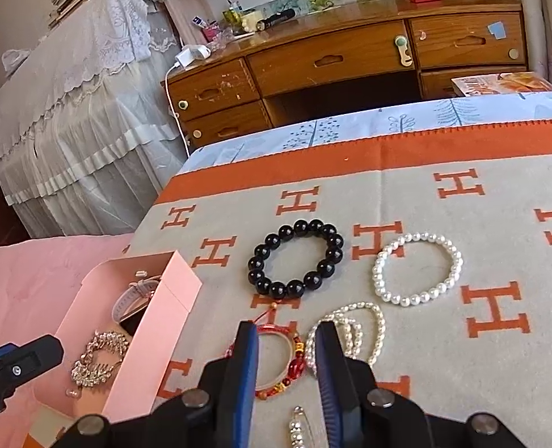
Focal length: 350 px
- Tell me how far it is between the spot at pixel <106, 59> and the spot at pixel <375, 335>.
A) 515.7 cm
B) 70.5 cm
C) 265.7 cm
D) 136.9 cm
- D
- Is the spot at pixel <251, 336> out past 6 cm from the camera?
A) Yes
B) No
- A
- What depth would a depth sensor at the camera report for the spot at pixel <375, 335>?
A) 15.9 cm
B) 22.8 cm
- B
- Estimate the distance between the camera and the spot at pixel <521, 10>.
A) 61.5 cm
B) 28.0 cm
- A
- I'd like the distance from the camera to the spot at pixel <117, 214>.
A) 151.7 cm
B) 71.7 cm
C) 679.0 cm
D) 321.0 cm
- A
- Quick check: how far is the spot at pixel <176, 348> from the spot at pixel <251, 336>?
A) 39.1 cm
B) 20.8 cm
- B
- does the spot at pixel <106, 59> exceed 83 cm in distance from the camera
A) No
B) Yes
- B
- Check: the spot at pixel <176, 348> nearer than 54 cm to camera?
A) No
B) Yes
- B
